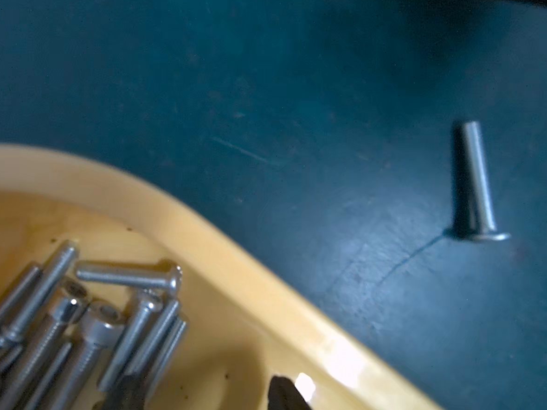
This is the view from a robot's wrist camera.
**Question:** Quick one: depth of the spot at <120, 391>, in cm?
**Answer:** 7.7 cm.

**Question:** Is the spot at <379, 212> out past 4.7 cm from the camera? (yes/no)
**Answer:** Yes.

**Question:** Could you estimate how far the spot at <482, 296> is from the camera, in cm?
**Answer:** 11.9 cm.

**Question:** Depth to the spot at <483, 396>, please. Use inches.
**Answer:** 4.6 in.

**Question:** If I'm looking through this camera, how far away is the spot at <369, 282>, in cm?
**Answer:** 11.0 cm.

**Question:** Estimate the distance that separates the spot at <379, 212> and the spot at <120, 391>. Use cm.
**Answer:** 9.4 cm.

